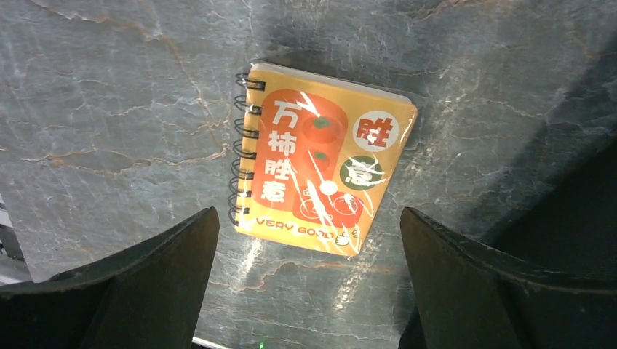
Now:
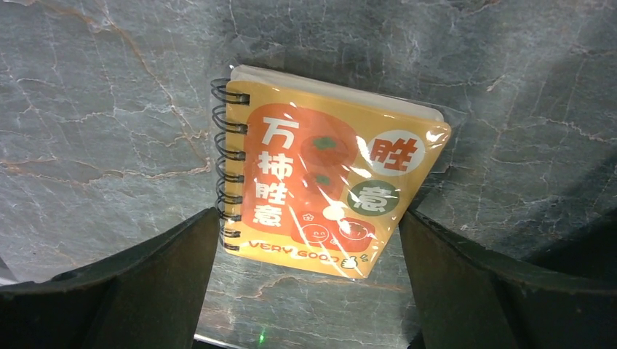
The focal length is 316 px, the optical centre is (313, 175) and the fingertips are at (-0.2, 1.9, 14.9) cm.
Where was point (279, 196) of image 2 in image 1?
[284, 172]
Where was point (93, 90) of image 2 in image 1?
[137, 87]
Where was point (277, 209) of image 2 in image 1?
[282, 185]
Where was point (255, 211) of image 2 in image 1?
[263, 187]
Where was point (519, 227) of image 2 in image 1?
[482, 198]
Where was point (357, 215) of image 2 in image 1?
[348, 189]
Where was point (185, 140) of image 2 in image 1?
[207, 128]
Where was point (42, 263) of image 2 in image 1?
[61, 260]
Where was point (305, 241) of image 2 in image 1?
[304, 216]
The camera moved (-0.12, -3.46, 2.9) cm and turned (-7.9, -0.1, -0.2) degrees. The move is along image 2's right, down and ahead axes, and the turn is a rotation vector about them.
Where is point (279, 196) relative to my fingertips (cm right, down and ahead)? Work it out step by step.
In image 1: (284, 172)
Lens distortion: small
Without the rotation = (284, 172) rotated by (7.9, 0.1, 0.2) degrees = (284, 128)
Disparity in y = 128 - 196 = -68 px
Pixels from centre = 128 - 175 = -47 px
Depth = (focal length × move down - pixels from centre × move ahead) / disparity = (316 × (-3.46) - (-47) × 2.9) / (-68) = (-1093.36 - (-136.3)) / (-68) = -957.06 / (-68) = 14.1 cm
Right of the camera = (x - centre x) × depth / focal length = (279 - 313) × 14.1 / 316 = -1.5 cm
Down from the camera = (y - centre y) × depth / focal length = (196 - 175) × 14.1 / 316 = 0.9 cm
From the fingertips = (right, down, depth) - fingertips = (-1.5, 0.9, 14.1) - (-0.2, 1.9, 14.9) = (-1.3, -1.0, -0.8) cm
Between the fingers? maybe
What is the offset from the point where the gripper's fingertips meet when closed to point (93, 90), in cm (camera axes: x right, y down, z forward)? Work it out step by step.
In image 1: (137, 87)
Lens distortion: small
Without the rotation = (137, 87) rotated by (7.9, 0.1, 0.2) degrees = (129, 37)
Disparity in y = 37 - 90 = -53 px
Pixels from centre = 37 - 175 = -138 px
Depth = (focal length × move down - pixels from centre × move ahead) / disparity = (316 × (-3.46) - (-138) × 2.9) / (-53) = (-1093.36 - (-400.2)) / (-53) = -693.16 / (-53) = 13.1 cm
Right of the camera ≈ -9.3 cm
Down from the camera ≈ -3.6 cm
From the fingertips = (right, down, depth) - fingertips = (-9.3, -3.6, 13.1) - (-0.2, 1.9, 14.9) = (-9.1, -5.5, -1.8) cm
Between the fingers? no
